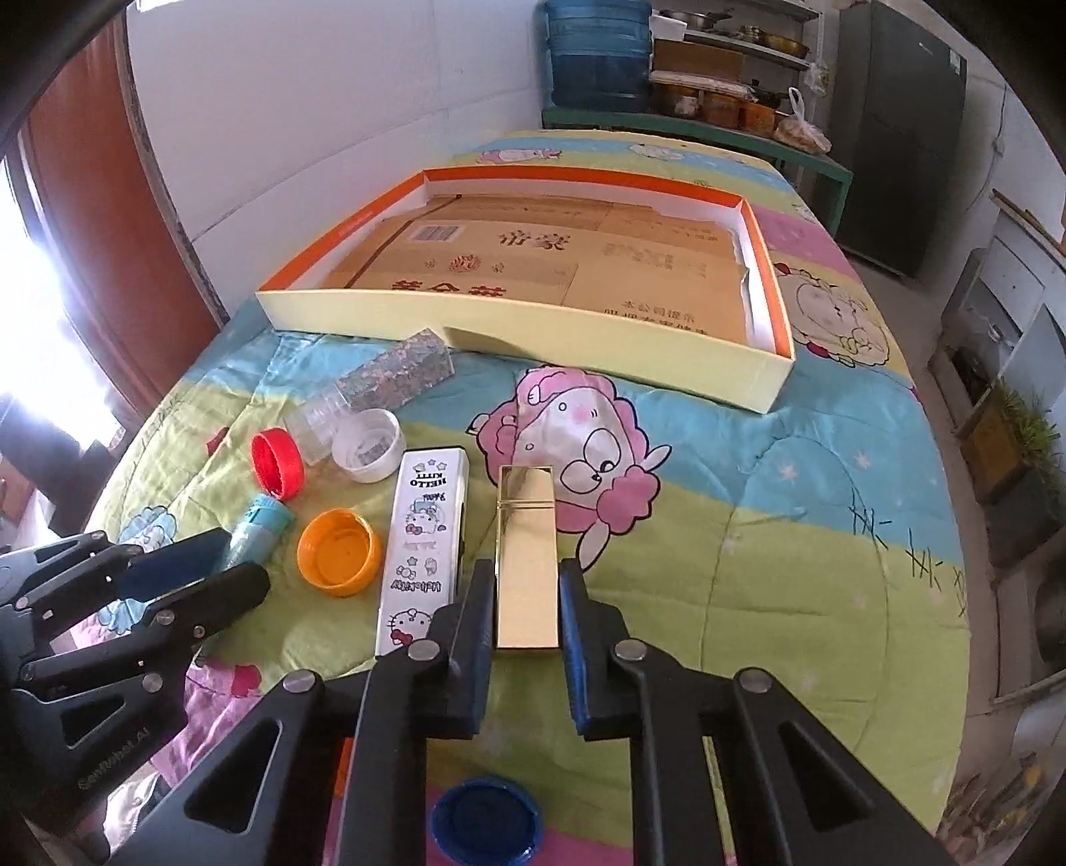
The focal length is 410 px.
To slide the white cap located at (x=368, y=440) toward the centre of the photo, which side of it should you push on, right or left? Left.
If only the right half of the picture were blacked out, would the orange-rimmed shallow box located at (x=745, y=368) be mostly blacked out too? Yes.
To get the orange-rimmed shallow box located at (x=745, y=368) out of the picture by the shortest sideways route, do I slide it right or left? Right.
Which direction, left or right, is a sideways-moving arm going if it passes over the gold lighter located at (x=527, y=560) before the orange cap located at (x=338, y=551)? Left.
